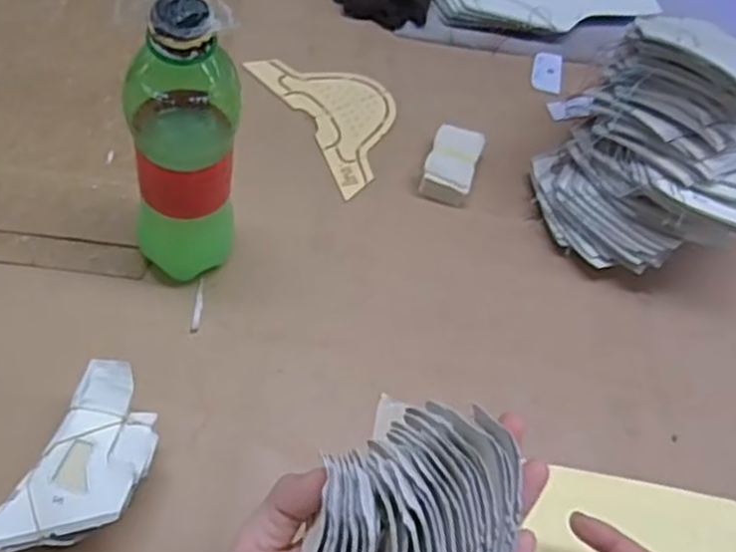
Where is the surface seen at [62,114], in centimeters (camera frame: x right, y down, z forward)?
(-22.6, -11.9, 54.0)

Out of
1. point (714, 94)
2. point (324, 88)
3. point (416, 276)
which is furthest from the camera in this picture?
point (324, 88)

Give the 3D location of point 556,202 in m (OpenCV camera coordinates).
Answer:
(0.127, -0.050, 0.526)

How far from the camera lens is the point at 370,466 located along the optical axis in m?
0.29

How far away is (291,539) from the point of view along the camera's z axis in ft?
1.02

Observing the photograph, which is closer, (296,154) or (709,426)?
(709,426)

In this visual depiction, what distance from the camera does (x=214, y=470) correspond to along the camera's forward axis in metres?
0.42

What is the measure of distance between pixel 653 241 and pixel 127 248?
13.50 inches

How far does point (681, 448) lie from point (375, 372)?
0.19m

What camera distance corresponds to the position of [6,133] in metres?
0.52

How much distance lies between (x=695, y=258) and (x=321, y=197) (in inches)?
10.27

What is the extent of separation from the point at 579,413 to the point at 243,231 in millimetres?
245

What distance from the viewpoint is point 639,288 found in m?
0.52

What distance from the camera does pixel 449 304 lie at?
1.649ft

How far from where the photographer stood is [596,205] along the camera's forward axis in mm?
509

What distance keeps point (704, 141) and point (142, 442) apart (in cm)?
35.9

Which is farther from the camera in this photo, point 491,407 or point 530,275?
point 530,275

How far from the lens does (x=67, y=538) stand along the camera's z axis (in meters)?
0.37

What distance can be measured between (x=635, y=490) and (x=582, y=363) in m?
0.08

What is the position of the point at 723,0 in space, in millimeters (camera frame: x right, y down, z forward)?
(334, -261, 731)

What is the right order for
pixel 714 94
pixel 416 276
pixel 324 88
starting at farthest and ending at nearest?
pixel 324 88, pixel 416 276, pixel 714 94

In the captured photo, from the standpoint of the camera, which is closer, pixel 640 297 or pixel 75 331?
pixel 75 331

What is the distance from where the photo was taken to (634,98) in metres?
0.47
